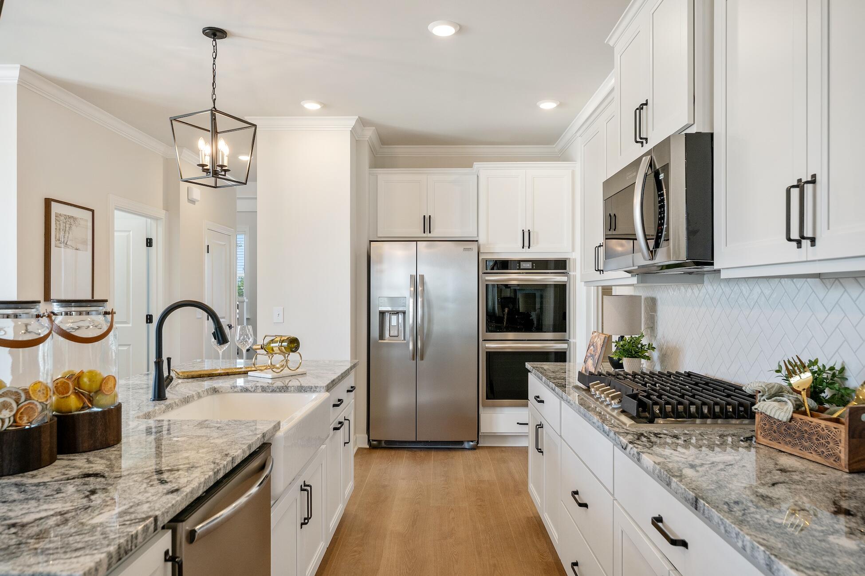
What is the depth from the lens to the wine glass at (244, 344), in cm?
302.8
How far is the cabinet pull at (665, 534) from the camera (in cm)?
133.4
